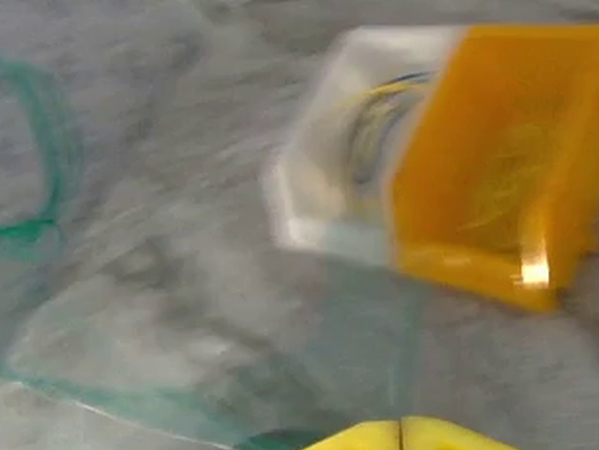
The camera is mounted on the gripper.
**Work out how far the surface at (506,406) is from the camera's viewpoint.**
About 46.0 cm from the camera.

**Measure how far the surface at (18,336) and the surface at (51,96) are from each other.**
It's about 27.1 cm.

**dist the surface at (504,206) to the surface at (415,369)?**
Best guess: 12.7 cm.

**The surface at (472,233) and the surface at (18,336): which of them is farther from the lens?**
It's the surface at (18,336).

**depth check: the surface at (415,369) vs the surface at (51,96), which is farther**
I'd go with the surface at (51,96).

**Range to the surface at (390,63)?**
It's about 61.0 cm away.

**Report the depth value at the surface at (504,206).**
I'd estimate 51.5 cm.

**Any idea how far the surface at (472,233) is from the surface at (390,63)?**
16.9 cm or so.

